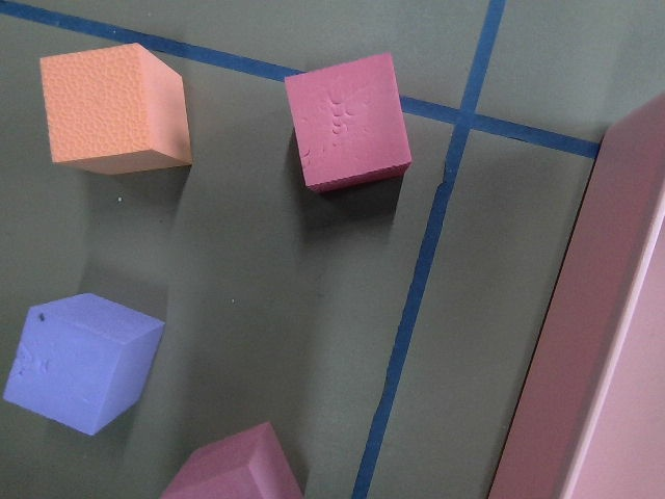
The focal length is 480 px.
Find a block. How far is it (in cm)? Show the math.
Position in the image: (351, 139)
Endpoints: (296, 134), (401, 112)
Apparent size = sqrt((401 - 296)^2 + (134 - 112)^2) = 107 px
Physical size: about 5.8 cm
Distance from the camera = focal length * physical size / apparent size = 480 * 5.8 / 107 = 26.0 cm
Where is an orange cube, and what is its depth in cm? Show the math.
Position in the image: (116, 113)
Endpoints: (46, 118), (183, 101)
Apparent size = sqrt((183 - 46)^2 + (118 - 101)^2) = 138 px
Physical size: about 8.2 cm
Distance from the camera = focal length * physical size / apparent size = 480 * 8.2 / 138 = 28.5 cm
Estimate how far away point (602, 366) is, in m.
0.220
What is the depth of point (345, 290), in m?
0.325
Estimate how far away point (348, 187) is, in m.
0.321
